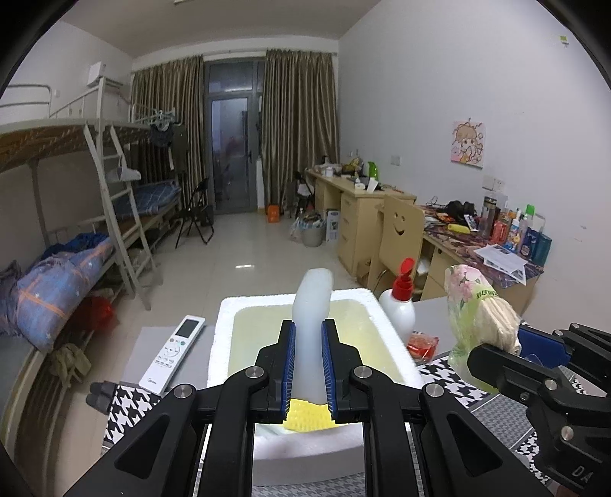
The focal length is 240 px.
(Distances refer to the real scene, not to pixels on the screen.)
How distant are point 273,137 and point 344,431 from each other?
12.064 ft

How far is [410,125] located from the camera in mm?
1647

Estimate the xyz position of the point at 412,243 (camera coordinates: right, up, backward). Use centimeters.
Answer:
(51.0, 11.2, -106.2)

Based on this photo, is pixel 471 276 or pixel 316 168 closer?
pixel 471 276

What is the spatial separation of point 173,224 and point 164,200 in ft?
1.462

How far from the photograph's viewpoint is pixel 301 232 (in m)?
2.566

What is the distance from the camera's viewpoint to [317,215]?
256.1 centimetres

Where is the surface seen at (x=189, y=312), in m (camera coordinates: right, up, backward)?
(-0.873, -0.344, -1.569)

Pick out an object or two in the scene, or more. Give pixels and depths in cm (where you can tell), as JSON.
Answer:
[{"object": "yellow sponge", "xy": [308, 415]}, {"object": "white foam strip", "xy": [311, 325], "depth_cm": 12.7}, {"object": "white remote", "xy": [174, 348], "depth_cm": 34.8}, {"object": "red packet", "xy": [422, 342], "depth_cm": 37.1}, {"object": "white foam box", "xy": [223, 337], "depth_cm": 20.3}]

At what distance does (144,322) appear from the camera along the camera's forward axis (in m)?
1.413

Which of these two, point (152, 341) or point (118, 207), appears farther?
point (118, 207)

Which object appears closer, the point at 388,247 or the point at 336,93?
the point at 388,247

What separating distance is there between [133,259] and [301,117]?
9.783 ft

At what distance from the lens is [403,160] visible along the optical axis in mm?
1872

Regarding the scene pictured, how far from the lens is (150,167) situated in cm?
284.1

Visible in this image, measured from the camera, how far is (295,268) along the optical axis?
7.208 feet

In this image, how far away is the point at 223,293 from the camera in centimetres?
180.7

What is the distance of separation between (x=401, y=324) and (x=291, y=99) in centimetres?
369.7
